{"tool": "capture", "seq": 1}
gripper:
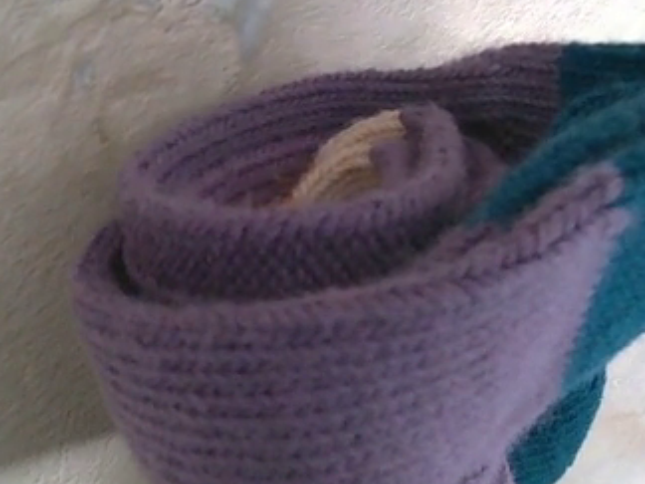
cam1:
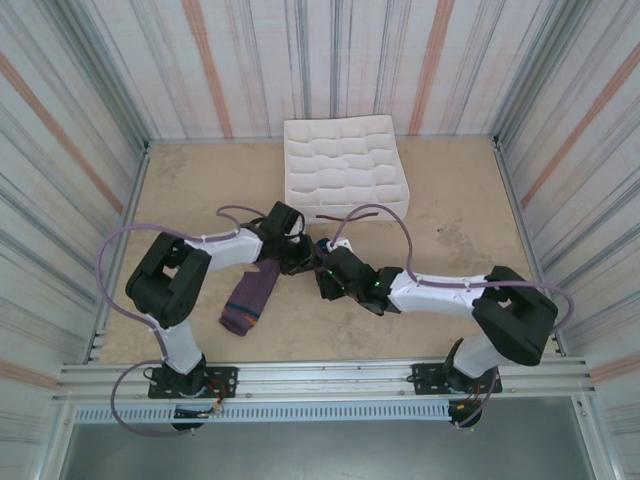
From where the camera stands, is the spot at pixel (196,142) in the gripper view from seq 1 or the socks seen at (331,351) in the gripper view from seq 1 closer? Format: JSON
{"result": "socks seen at (331,351) in the gripper view from seq 1"}
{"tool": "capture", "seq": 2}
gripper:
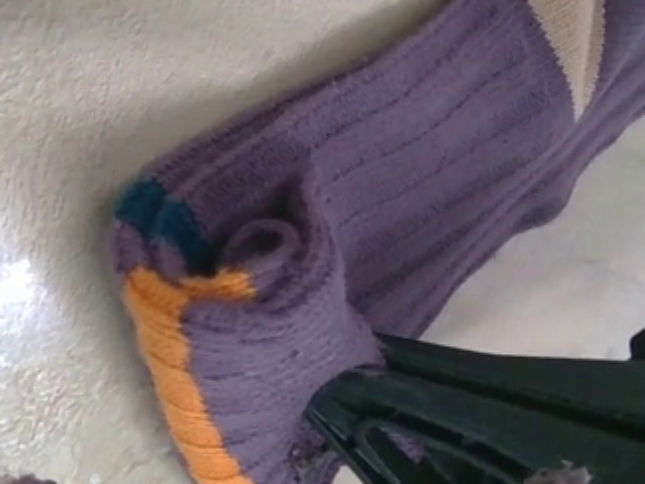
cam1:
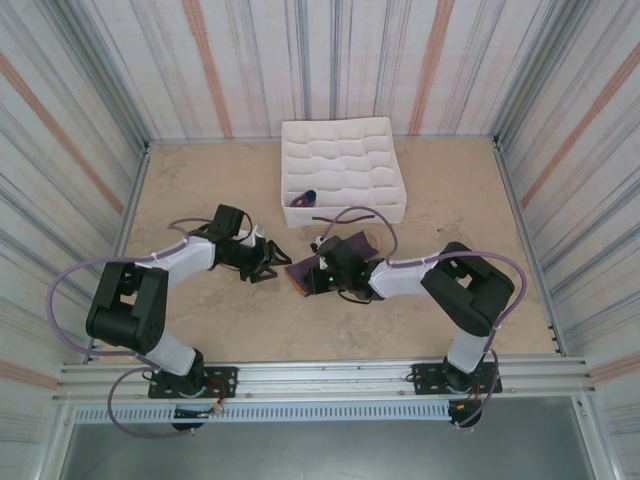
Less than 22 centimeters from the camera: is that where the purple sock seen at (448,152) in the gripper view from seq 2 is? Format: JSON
{"result": true}
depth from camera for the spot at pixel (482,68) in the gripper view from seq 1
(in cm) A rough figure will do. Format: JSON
{"result_cm": 9}
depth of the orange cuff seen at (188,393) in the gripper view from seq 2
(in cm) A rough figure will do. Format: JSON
{"result_cm": 13}
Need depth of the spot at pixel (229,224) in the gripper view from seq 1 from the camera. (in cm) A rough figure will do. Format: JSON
{"result_cm": 7}
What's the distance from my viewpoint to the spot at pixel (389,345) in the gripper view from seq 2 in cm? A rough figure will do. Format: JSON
{"result_cm": 16}
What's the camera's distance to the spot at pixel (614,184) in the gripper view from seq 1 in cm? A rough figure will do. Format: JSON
{"result_cm": 6}
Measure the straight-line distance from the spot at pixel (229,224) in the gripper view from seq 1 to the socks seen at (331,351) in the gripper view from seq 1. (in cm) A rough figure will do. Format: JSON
{"result_cm": 2}
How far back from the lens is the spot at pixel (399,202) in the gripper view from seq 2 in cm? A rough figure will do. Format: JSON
{"result_cm": 17}
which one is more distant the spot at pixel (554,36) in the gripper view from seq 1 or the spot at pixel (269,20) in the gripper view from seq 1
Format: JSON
{"result": "spot at pixel (554,36) in the gripper view from seq 1"}
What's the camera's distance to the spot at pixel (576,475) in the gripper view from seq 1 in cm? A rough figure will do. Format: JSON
{"result_cm": 22}
